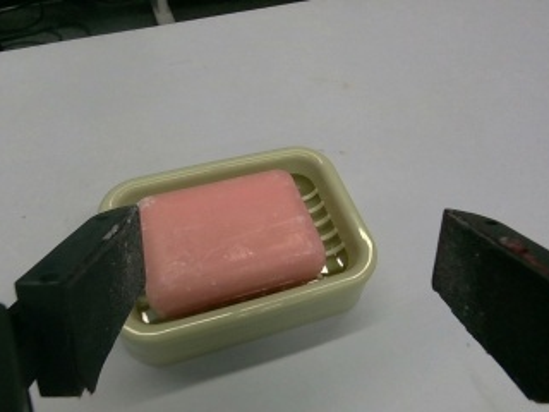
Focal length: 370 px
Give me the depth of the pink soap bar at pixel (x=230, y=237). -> 15.7 centimetres.
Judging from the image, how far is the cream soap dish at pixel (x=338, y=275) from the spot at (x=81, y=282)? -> 12.2 centimetres.
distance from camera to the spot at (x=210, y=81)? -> 28.2 centimetres.
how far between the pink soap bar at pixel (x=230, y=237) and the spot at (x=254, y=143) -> 10.9 centimetres.
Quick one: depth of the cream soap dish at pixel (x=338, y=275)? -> 16.8 centimetres.
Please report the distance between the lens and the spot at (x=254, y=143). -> 25.1 centimetres.
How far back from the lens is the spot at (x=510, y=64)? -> 32.9 centimetres.
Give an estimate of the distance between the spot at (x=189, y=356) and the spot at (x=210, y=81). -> 20.0 centimetres.
